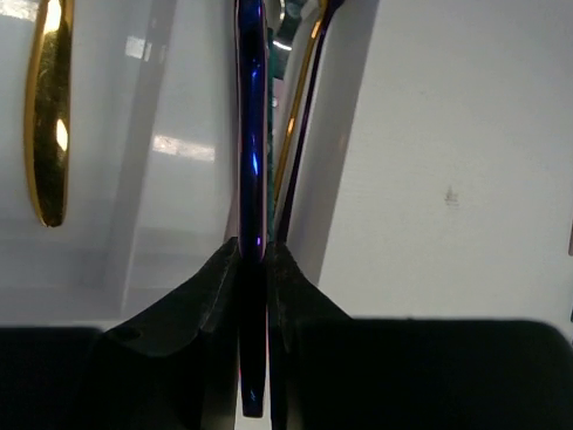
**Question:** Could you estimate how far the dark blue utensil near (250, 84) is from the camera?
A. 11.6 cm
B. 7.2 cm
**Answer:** A

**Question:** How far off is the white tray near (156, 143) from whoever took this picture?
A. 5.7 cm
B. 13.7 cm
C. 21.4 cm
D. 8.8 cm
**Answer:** C

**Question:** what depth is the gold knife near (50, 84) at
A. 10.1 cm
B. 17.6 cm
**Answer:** B

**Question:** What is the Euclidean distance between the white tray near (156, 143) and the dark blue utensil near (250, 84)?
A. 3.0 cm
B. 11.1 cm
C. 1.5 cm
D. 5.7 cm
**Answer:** B

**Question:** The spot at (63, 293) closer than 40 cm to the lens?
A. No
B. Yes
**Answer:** B

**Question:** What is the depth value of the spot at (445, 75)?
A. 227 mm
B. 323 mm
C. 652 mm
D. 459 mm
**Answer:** B

